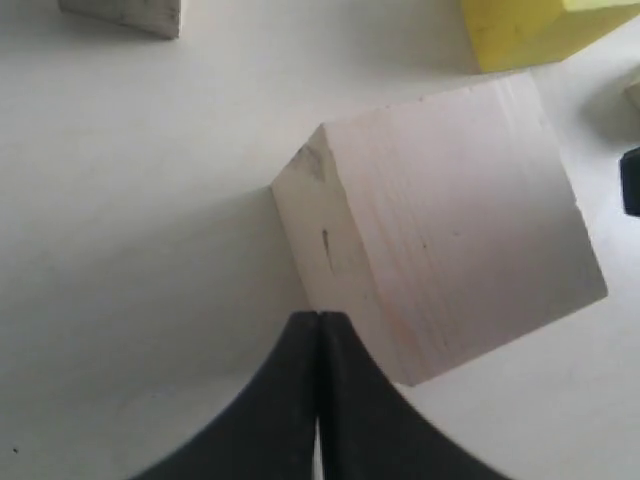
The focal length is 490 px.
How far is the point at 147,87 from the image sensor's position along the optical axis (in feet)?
0.692

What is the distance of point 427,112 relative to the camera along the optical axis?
0.145 metres

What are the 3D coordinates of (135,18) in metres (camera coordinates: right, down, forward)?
(-0.076, -0.082, 0.206)

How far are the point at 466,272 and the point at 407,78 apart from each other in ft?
0.459

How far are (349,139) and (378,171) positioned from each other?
12 millimetres

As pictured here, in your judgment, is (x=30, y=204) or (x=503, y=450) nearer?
(x=30, y=204)

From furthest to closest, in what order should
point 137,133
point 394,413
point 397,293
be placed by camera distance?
point 137,133
point 397,293
point 394,413

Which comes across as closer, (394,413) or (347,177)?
(394,413)

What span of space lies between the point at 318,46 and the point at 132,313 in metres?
0.147

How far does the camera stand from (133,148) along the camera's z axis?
0.205 m

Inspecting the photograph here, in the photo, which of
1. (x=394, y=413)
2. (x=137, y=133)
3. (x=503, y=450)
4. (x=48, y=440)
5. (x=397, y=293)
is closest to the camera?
(x=394, y=413)

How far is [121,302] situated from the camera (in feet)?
0.636

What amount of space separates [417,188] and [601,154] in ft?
0.629

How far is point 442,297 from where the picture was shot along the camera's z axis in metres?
0.136

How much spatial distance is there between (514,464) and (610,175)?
163 mm

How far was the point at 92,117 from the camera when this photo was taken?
202mm

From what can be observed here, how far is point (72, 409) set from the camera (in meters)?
0.183

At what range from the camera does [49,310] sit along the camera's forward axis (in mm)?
186

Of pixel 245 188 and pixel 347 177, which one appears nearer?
pixel 347 177

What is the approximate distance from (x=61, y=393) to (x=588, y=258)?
0.187 metres

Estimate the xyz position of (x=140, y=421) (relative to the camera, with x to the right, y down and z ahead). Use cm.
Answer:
(-6.8, 7.8, 18.9)

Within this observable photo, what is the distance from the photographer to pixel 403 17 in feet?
0.837

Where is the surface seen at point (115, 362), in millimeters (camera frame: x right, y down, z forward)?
(-78, 56, 190)
